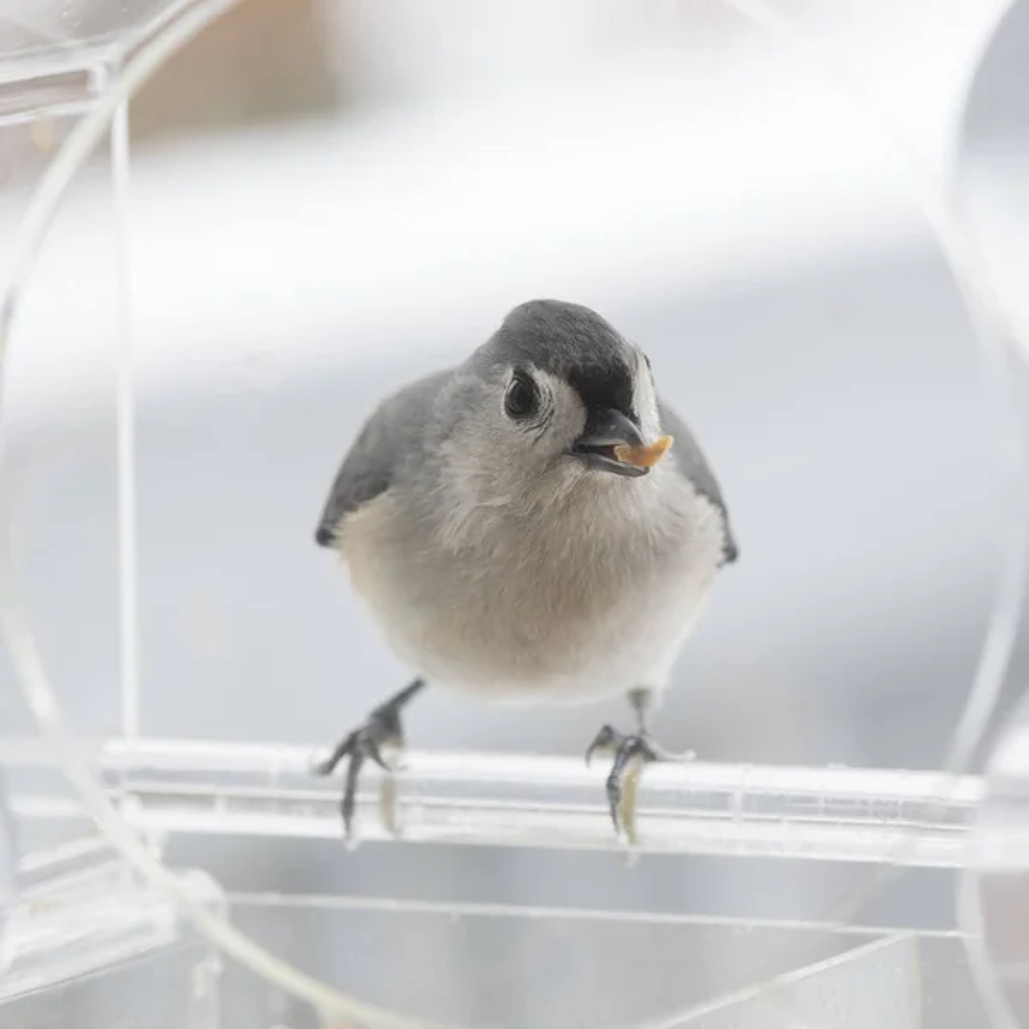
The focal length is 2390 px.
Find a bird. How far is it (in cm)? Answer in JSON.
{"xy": [530, 535], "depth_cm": 35.3}
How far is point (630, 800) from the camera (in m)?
0.375
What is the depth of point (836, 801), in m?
0.357
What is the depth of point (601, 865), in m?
0.391
